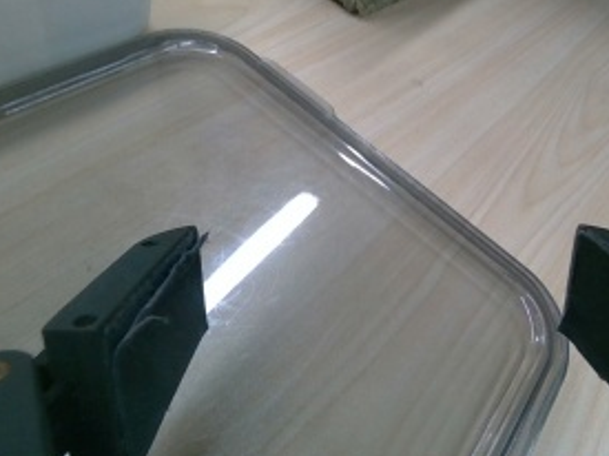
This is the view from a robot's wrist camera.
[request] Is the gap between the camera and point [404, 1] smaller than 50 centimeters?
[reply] Yes
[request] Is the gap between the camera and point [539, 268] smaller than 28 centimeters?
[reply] Yes
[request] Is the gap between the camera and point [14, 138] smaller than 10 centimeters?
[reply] No
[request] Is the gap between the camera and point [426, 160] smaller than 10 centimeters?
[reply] No
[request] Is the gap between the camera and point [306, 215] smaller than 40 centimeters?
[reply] Yes
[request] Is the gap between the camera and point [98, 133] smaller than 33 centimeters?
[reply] Yes
